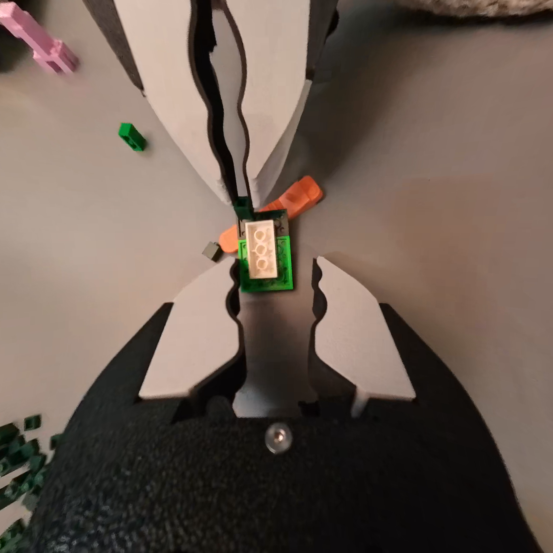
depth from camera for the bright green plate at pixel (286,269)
It's about 5.6 inches away.
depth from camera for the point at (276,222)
It's about 5.7 inches away.
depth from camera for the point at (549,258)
It's about 5.2 inches away.
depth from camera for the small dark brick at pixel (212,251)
It's about 5.8 inches away.
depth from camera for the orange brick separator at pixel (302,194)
It's about 5.8 inches away.
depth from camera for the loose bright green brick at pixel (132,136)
It's about 6.6 inches away.
